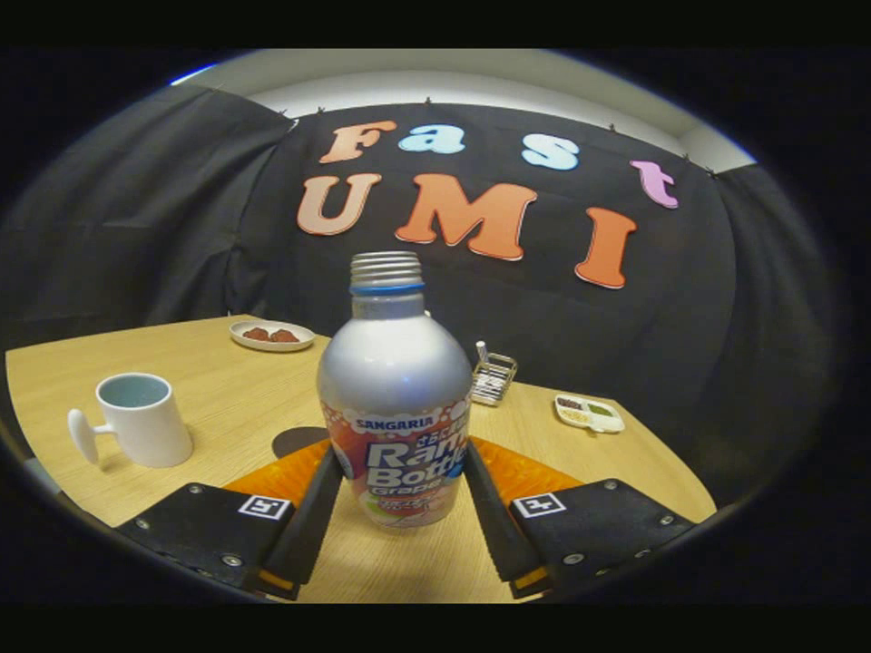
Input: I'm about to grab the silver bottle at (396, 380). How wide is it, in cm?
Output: about 5.7cm
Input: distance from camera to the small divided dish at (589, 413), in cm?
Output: about 54.8cm
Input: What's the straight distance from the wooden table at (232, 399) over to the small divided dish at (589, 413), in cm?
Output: about 70.2cm
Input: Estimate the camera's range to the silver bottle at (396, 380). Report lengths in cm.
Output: about 9.6cm
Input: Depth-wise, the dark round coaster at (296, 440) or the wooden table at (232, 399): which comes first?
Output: the dark round coaster
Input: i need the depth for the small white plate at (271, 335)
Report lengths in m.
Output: about 0.679m
